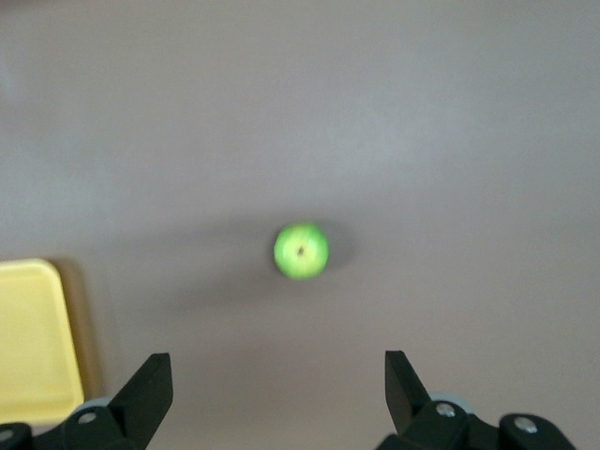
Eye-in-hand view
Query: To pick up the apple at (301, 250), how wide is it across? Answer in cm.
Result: 7.4 centimetres or so.
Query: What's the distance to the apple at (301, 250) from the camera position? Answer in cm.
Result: Its depth is about 48.6 centimetres.
